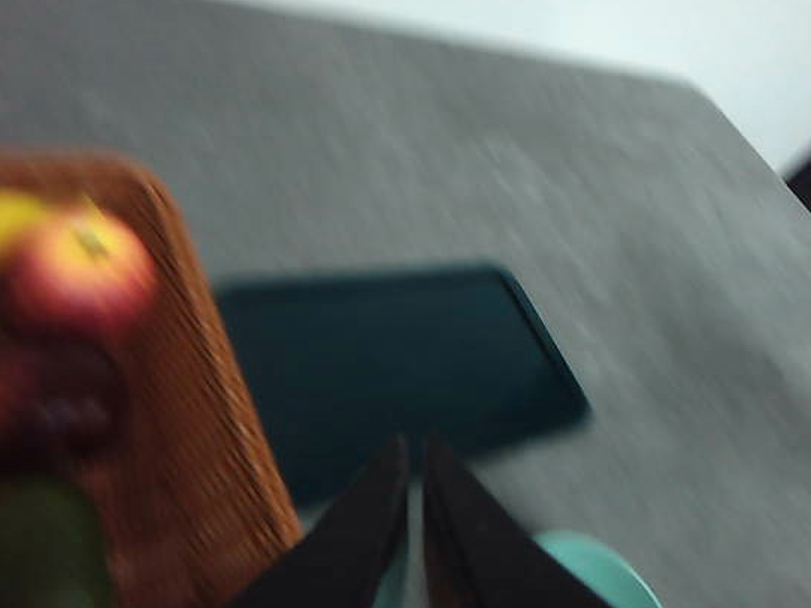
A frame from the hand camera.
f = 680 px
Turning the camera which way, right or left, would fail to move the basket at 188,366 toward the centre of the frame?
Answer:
Right
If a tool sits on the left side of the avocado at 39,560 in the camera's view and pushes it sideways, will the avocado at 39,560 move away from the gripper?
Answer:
No
